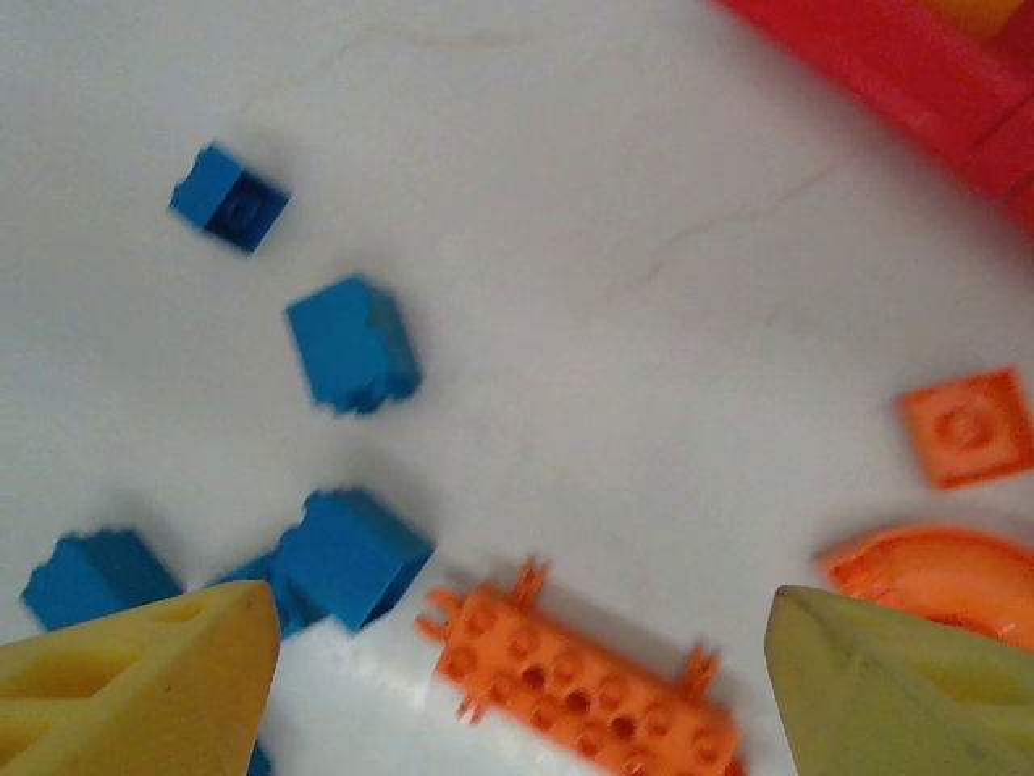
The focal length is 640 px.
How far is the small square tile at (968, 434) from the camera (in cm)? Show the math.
Real size ~ 3.1 cm
Opposite edges: (956, 381), (980, 480)
Apparent size = sqrt((980 - 956)**2 + (480 - 381)**2) = 102 px
Depth = focal length * real size / apparent size = 640 * 3.1 / 102 = 19.5 cm
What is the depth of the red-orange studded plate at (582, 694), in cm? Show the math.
Real size ~ 11.0 cm
Opposite edges: (431, 616), (737, 728)
Apparent size = sqrt((737 - 431)**2 + (728 - 616)**2) = 326 px
Depth = focal length * real size / apparent size = 640 * 11.0 / 326 = 21.6 cm
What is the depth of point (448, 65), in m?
0.255
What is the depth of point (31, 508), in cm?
28.0
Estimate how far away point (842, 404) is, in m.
0.212
